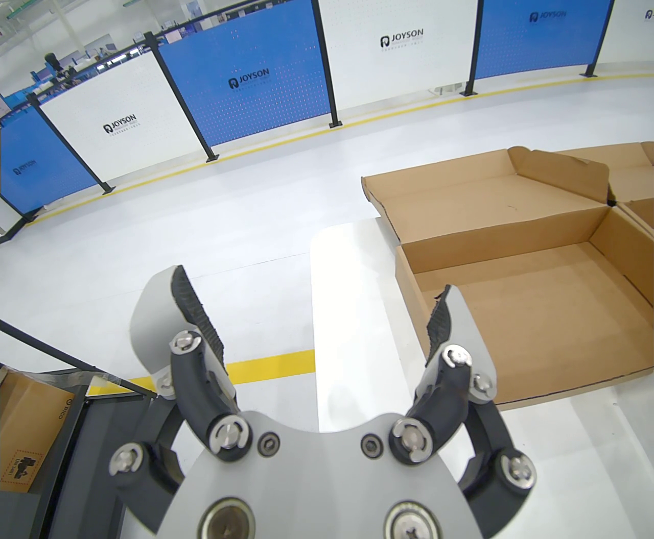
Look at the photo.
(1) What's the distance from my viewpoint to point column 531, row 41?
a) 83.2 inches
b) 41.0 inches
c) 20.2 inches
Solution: a
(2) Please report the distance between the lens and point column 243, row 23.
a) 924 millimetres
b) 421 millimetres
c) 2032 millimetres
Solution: c
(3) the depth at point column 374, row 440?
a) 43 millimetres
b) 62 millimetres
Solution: b
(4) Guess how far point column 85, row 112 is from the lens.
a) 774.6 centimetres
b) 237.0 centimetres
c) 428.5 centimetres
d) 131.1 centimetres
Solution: b
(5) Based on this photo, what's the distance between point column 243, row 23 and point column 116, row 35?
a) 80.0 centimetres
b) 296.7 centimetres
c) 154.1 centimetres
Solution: c
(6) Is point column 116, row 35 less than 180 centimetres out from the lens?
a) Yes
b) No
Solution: b
